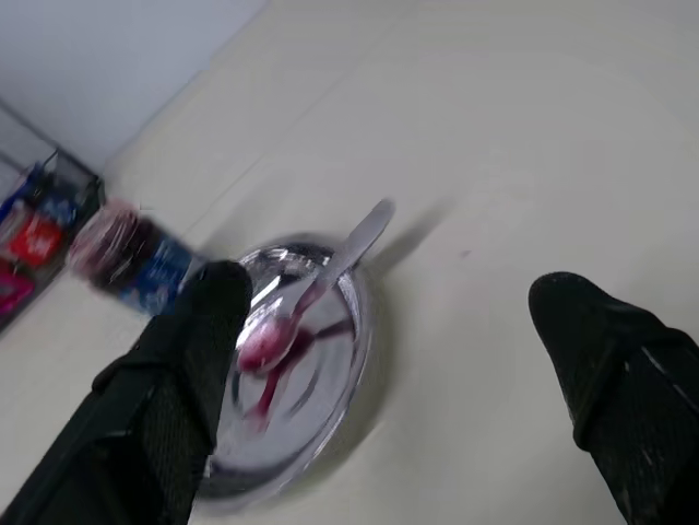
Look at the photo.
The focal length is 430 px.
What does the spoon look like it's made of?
It seems to be made of metal.
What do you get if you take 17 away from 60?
43
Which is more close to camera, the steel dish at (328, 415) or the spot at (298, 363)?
The steel dish at (328, 415).
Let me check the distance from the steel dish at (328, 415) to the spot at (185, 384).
Around 111 mm.
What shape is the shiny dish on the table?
Round
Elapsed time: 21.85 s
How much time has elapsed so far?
21.85 s
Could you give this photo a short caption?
Robot gripper above a tabletop setting
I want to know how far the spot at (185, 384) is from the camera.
Around 67 mm.
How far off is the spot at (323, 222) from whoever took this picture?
Around 263 mm.
